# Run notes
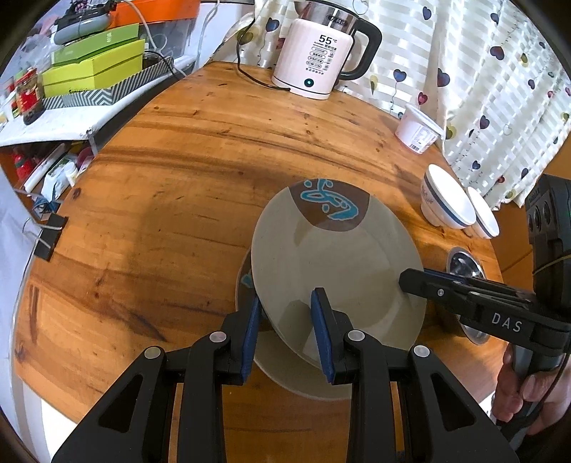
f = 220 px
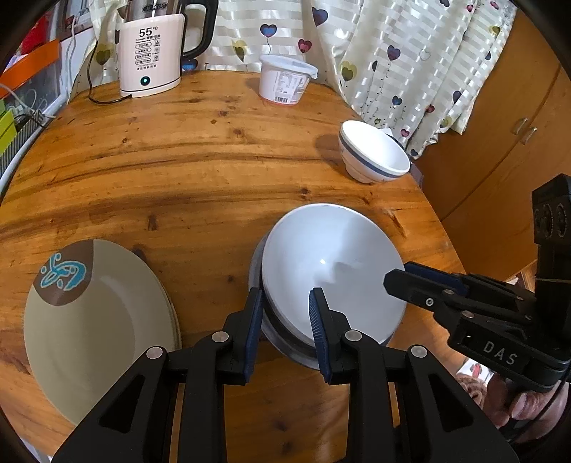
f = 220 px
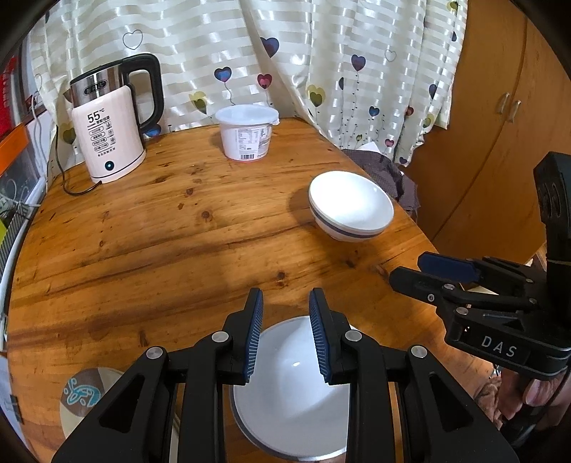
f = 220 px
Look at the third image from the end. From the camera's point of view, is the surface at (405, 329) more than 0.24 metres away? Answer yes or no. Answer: No.
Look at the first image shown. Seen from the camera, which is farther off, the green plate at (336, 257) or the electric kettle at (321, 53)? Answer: The electric kettle, I'd say.
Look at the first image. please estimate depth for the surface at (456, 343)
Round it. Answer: It's roughly 0.19 metres from the lens.
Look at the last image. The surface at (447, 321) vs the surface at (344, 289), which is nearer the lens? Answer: The surface at (447, 321) is nearer.
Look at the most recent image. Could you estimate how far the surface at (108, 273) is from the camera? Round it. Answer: 0.22 metres, roughly.
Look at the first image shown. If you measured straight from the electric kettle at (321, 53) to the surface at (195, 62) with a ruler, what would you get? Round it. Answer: Best guess: 0.42 metres.
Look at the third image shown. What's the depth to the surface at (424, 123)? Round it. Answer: It's roughly 0.66 metres from the lens.
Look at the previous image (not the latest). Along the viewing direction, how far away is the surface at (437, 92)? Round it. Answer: About 0.56 metres from the camera.
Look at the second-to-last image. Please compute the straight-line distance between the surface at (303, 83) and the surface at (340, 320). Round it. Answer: That's roughly 0.42 metres.
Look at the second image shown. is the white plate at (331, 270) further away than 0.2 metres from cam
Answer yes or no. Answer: No.
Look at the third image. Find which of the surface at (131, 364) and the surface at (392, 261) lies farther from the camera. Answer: The surface at (392, 261), by depth.
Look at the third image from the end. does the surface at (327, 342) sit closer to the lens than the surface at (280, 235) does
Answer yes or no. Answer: Yes.
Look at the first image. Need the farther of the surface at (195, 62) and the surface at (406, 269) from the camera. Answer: The surface at (195, 62), I'd say.
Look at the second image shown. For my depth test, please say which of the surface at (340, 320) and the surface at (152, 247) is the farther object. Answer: That's the surface at (152, 247).
